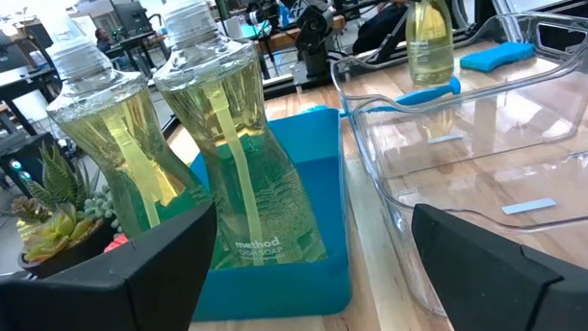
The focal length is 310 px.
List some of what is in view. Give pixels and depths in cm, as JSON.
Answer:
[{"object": "tray", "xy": [331, 264], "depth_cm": 21.3}]

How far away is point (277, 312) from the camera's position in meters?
0.252

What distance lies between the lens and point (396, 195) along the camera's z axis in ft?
1.108

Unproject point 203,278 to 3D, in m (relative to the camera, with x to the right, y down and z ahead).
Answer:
(-0.027, 0.034, 0.093)

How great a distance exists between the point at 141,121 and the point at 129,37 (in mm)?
5674

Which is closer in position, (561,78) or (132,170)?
(132,170)

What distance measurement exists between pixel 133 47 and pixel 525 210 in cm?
587.5

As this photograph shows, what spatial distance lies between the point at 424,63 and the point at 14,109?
177.20 inches

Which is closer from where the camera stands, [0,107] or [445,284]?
[445,284]

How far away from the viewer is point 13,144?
3069 millimetres

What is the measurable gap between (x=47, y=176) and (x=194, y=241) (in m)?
0.366

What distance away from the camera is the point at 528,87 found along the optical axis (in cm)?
31.9

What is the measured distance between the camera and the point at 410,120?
340mm

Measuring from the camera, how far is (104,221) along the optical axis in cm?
34.3

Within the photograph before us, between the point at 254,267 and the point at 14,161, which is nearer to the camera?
the point at 254,267

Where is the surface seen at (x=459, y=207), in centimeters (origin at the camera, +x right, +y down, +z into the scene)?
(15.9, 4.0, 29.9)

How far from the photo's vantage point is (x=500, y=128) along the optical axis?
35.8 centimetres

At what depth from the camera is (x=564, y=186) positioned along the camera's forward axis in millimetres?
284
